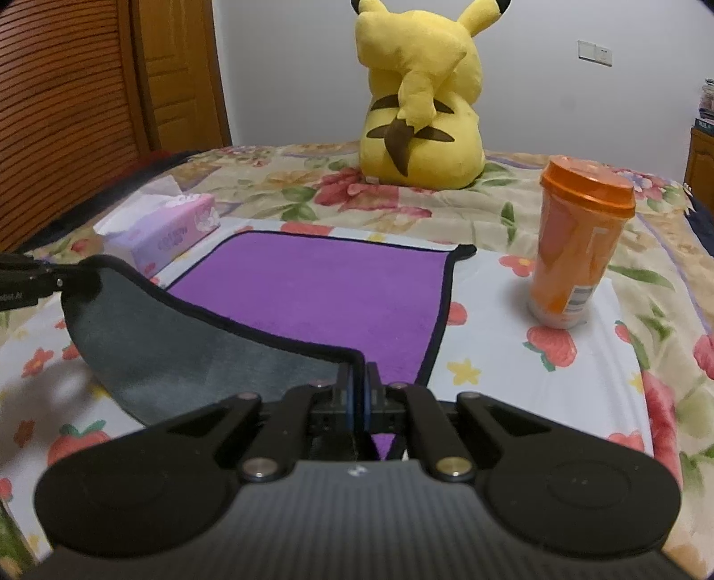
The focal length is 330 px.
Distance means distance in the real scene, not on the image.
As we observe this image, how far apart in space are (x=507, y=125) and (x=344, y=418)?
1593 mm

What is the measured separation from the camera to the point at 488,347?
0.246 metres

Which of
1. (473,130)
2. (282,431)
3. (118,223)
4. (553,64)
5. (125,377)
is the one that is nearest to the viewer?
(282,431)

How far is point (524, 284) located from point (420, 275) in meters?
0.110

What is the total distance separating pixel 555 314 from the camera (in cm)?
24.8

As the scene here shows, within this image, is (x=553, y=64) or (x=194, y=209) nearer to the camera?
(x=194, y=209)

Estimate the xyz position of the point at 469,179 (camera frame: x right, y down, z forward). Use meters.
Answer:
(0.206, -0.215, 0.574)

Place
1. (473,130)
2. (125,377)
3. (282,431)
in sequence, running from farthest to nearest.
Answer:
(473,130) > (125,377) > (282,431)

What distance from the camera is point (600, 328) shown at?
0.814 ft

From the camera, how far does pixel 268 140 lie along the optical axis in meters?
1.748

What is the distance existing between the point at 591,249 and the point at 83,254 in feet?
2.447

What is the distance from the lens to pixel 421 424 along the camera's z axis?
0.073 m

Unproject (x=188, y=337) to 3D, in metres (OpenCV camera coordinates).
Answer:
(-0.102, 0.027, 0.178)

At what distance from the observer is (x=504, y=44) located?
1038mm

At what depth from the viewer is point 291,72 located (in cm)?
144.3

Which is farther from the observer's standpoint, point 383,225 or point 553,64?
point 553,64

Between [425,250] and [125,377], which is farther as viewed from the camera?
[425,250]

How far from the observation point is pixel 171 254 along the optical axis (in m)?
0.386

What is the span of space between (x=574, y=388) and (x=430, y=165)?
43.7cm

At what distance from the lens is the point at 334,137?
1617 millimetres

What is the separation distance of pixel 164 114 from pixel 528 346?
1810 mm

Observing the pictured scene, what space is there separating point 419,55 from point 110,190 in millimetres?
784

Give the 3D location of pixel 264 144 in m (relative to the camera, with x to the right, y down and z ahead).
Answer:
(-0.568, -0.888, 1.774)
